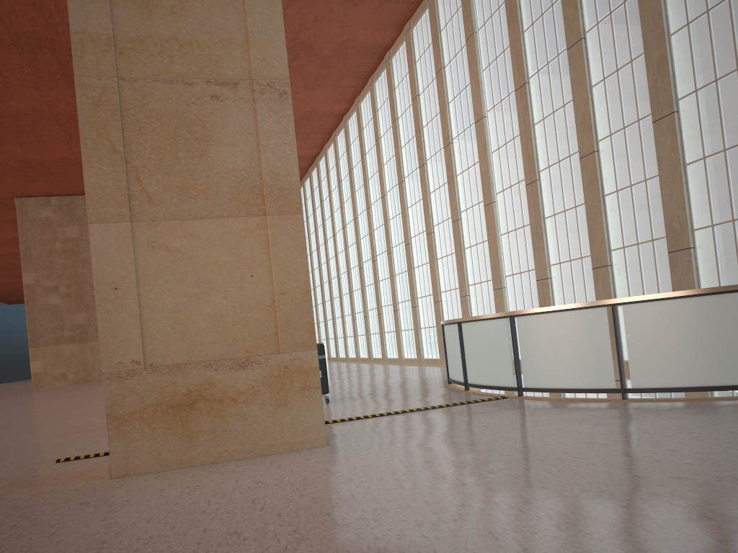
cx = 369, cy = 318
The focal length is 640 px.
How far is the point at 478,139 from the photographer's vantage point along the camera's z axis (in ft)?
86.7

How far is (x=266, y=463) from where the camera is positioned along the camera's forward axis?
8.65 m

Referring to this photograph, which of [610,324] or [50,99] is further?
[50,99]

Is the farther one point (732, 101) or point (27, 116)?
point (27, 116)

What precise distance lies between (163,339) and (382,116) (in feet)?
104

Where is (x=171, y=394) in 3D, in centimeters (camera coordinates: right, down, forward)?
(-278, 107, 898)

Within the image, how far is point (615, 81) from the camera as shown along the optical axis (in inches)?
725

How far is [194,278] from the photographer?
9.19 m

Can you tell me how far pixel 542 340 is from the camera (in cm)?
1232

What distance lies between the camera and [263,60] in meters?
9.62

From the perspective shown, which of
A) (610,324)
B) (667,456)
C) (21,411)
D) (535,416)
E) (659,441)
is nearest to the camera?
(667,456)

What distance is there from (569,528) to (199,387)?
19.3 ft

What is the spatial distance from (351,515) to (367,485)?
107cm

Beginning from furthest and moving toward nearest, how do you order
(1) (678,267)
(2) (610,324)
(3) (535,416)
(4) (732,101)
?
(2) (610,324) → (1) (678,267) → (4) (732,101) → (3) (535,416)

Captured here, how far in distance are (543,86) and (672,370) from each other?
1452 centimetres

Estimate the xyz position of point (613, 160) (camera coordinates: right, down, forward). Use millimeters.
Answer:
(7210, -4641, 18792)

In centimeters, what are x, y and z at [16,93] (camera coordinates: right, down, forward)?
(-1996, -1273, 3616)

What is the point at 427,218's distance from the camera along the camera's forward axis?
32.4 metres

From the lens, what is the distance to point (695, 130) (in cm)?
1585

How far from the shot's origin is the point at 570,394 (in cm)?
2207

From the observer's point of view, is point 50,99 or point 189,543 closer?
point 189,543

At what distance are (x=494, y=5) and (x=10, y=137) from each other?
34170 millimetres

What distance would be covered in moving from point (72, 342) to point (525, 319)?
54555mm
